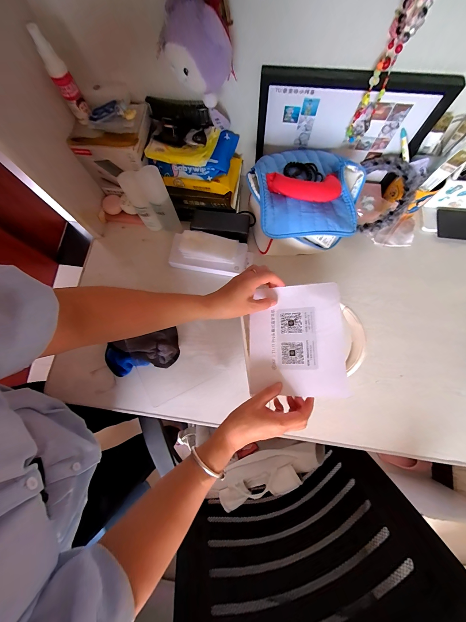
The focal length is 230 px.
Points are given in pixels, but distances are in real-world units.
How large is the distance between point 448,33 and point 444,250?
375mm

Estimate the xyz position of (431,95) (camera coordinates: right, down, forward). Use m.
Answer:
(0.328, -0.356, 0.386)

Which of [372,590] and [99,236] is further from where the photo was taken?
[99,236]

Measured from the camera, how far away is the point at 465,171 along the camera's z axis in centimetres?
47.8

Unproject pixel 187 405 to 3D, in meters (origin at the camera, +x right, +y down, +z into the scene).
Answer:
(-0.092, 0.191, 0.471)

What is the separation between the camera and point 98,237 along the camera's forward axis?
0.573 meters

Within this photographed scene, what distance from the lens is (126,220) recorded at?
58.1 cm

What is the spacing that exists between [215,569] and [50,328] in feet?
1.763

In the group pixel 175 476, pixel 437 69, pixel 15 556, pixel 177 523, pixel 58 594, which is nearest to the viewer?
pixel 15 556

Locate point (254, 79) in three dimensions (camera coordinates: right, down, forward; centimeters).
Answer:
(4.1, -43.1, 43.7)

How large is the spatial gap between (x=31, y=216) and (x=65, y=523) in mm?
1463

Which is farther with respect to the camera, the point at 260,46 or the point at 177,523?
the point at 260,46

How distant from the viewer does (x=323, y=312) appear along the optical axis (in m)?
0.387

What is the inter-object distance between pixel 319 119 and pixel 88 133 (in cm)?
45.4

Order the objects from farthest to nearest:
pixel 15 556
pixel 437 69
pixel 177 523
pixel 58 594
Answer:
1. pixel 437 69
2. pixel 177 523
3. pixel 58 594
4. pixel 15 556

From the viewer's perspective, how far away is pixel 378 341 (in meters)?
0.484

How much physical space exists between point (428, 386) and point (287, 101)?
0.608 metres

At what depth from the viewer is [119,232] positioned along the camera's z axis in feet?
1.910

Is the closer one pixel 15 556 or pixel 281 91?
pixel 15 556

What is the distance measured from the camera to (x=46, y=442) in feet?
1.118

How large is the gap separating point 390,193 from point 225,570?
33.52 inches

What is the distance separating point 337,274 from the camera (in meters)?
0.525

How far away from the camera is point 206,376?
49.3 centimetres
